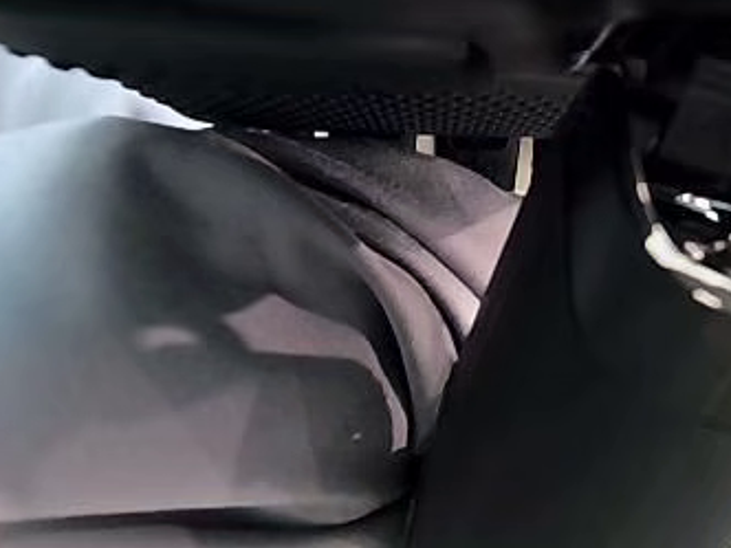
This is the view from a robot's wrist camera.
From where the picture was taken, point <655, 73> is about 6.1 cm away.
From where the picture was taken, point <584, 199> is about 6.2 cm away.
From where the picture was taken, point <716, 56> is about 5.7 cm away.
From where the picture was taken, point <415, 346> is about 8.7 cm away.
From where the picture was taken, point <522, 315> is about 7.3 cm away.
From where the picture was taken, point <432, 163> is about 9.8 cm away.
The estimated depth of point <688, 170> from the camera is 6.1 cm.
